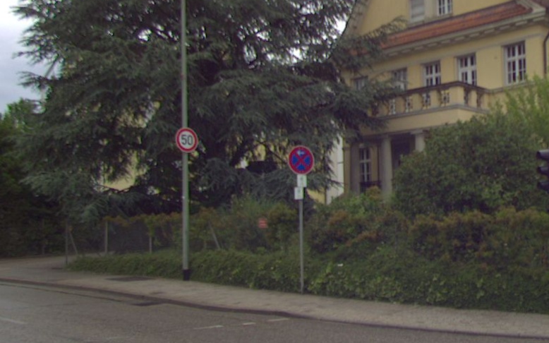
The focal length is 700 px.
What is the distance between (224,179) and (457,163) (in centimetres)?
1014

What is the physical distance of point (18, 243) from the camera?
32.1 m

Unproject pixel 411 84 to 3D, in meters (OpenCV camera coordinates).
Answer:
(5.92, -3.68, 30.21)

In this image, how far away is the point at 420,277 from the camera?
513 inches

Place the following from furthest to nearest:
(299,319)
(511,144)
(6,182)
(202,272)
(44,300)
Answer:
(6,182) → (202,272) → (44,300) → (511,144) → (299,319)

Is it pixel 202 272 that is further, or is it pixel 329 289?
pixel 202 272

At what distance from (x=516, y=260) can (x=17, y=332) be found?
8067 millimetres

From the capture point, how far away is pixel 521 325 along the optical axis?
419 inches

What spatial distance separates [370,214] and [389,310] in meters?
3.47

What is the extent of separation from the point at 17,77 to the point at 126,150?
430 cm

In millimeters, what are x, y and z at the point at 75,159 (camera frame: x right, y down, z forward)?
(-6309, -329, 24552)

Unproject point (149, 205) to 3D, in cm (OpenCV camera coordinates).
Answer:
(-428, 117, 2610)

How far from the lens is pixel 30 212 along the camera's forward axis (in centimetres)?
3237

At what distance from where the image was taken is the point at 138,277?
66.0ft

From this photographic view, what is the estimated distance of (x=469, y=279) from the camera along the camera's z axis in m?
12.4

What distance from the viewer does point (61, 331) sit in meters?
10.8

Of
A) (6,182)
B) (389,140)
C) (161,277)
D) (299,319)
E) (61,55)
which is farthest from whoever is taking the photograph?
(6,182)

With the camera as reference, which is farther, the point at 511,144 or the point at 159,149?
the point at 159,149

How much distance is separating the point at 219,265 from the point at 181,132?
19.9ft

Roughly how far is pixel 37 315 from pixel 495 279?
8.20m

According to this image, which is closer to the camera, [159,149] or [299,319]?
[299,319]

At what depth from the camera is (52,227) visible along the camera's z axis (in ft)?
109

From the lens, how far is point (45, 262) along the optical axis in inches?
1253
